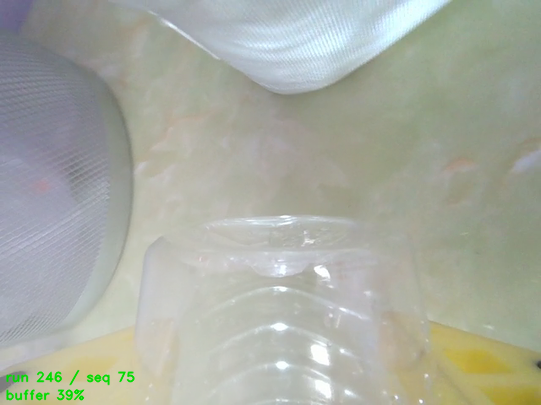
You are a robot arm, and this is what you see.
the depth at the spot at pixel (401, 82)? around 139 mm
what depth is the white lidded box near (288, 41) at around 115 mm
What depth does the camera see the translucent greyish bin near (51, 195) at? around 173 mm
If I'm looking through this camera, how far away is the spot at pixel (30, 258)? around 174 mm
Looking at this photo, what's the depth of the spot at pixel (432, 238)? around 130 mm
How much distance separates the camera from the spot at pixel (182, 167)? around 194 mm
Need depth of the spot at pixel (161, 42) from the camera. around 209 mm
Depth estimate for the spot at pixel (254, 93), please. around 173 mm
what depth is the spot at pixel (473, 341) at around 71 mm
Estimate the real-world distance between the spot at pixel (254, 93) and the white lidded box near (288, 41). around 60 mm
